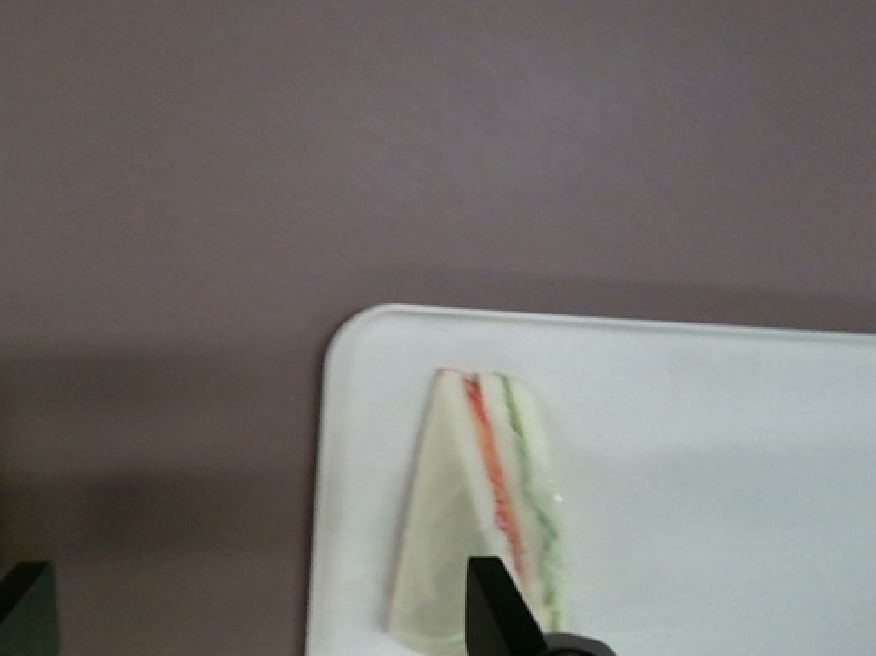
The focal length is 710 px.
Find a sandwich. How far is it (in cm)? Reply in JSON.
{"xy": [482, 500], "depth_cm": 36.7}
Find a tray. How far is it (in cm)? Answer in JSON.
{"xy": [740, 467], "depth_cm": 38.0}
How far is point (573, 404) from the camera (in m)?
0.367
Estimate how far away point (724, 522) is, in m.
0.384
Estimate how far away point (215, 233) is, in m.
0.343
